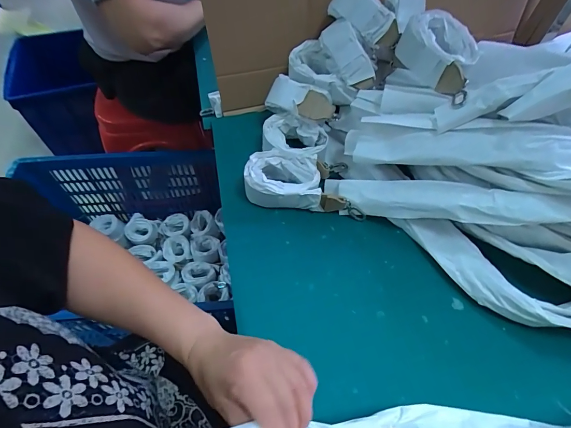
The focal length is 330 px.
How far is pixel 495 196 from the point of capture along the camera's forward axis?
40.6 cm

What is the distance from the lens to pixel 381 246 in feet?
1.508

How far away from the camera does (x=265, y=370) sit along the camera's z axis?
26.1cm

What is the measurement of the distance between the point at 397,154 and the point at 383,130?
1.65 inches

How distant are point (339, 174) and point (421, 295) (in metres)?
0.208

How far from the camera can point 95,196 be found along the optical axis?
1.126 meters

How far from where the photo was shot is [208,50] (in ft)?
2.348

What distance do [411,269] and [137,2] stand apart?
63.4 centimetres

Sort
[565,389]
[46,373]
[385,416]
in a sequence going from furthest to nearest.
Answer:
[565,389], [385,416], [46,373]

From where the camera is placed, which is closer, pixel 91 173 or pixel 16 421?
pixel 16 421

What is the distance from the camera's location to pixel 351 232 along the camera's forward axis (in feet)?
1.549

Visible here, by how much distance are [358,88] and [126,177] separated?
846 millimetres

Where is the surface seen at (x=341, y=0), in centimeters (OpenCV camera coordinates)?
(8.2, -31.1, 48.3)

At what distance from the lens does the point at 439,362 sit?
377mm

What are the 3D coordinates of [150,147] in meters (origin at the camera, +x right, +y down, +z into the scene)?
(-0.425, -0.208, 1.044)

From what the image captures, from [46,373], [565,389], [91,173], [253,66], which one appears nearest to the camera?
[46,373]

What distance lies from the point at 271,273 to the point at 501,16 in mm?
671

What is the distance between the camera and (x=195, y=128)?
41.95 inches

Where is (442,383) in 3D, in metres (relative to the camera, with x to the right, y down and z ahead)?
(0.173, 0.186, 0.365)

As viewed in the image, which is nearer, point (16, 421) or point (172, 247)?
point (16, 421)

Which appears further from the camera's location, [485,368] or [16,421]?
[485,368]

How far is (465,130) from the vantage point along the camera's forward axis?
1.338ft

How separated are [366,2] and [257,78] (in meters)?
0.208
